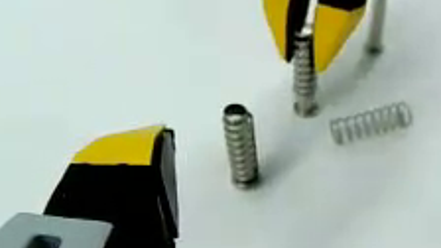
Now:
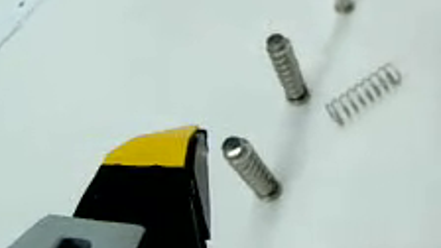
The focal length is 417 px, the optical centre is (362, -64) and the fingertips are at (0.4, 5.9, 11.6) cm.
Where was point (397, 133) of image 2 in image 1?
[399, 168]
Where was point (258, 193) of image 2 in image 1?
[240, 180]
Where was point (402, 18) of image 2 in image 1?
[424, 70]
